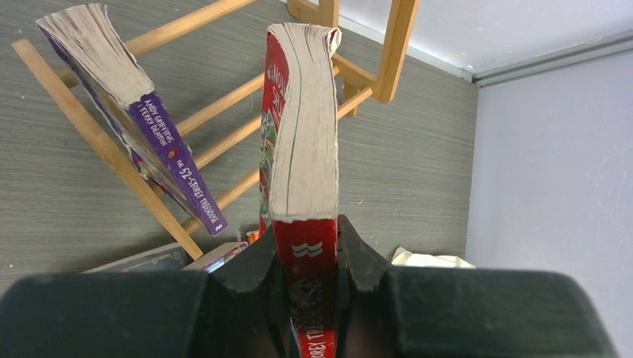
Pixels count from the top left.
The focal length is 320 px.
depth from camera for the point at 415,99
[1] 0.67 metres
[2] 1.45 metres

[1]

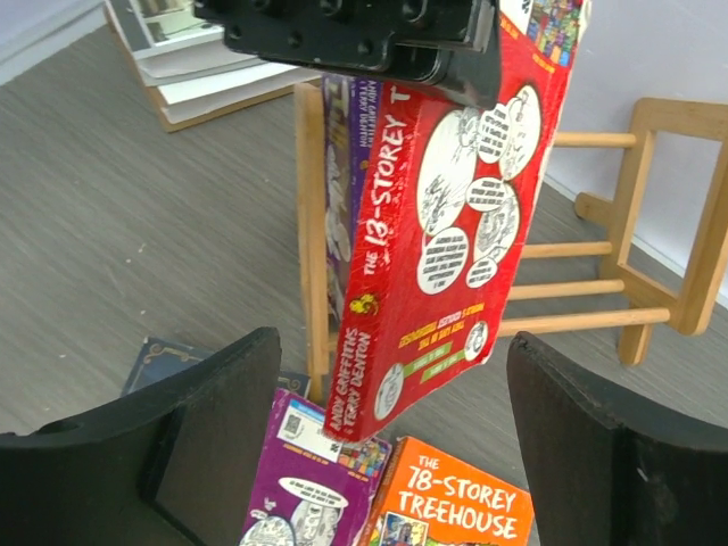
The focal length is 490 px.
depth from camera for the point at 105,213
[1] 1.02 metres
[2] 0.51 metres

[2]

